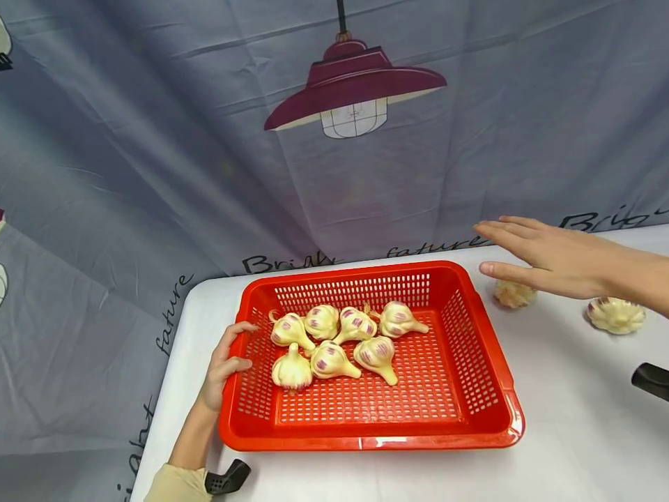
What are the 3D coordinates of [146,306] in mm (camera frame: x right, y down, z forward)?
(-336, 111, 566)

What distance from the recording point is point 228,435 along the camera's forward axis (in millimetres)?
393

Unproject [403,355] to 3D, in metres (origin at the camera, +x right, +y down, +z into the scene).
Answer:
(0.107, 0.183, 0.532)

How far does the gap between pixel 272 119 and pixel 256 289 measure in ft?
0.944

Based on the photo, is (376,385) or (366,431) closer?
(366,431)

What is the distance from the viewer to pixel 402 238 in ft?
2.034

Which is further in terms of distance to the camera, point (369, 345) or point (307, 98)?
point (369, 345)

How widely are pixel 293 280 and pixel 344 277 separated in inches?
3.32

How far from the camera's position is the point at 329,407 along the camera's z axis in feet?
1.617

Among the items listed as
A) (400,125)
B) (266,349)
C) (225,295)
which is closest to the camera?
(400,125)

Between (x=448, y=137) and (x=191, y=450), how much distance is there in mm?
552

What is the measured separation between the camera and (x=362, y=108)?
15.05 inches

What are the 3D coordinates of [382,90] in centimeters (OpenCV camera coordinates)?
(5.3, -19.6, 36.9)

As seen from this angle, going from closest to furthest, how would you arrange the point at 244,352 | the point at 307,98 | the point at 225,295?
the point at 307,98
the point at 244,352
the point at 225,295

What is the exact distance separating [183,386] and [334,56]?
1.932 feet

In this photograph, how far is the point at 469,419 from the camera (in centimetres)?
44.8

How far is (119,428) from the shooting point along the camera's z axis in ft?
1.469

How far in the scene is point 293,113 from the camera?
369mm

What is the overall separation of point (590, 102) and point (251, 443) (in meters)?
0.614

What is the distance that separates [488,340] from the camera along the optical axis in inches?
16.78

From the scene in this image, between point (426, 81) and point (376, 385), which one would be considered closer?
point (426, 81)

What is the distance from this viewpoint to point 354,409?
48.6 centimetres

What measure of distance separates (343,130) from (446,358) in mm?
392
